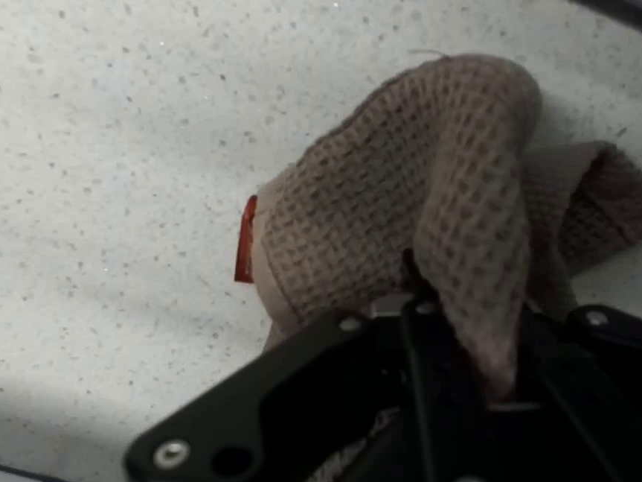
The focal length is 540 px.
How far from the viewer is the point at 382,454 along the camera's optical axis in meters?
0.084

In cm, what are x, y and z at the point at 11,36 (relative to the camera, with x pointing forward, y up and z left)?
(17.9, 6.7, 10.1)

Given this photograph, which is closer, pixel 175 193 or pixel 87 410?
pixel 175 193

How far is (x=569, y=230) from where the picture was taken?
182 millimetres

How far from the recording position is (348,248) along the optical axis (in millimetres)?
154

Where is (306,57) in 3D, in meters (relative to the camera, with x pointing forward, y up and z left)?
(0.170, 0.058, 0.004)

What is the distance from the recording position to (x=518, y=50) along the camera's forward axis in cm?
16.0

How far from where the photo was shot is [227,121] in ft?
0.607

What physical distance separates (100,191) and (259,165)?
2.52 inches

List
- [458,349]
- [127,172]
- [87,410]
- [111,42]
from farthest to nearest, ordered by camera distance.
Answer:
[87,410], [127,172], [111,42], [458,349]

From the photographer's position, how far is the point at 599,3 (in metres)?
0.150

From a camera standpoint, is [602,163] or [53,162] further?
[53,162]

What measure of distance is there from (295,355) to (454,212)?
49mm

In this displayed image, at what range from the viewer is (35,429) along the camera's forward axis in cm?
29.8

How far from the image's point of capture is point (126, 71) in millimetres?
181

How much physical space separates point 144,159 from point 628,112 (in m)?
0.163

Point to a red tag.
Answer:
(246, 240)

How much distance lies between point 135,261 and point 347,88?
0.374ft
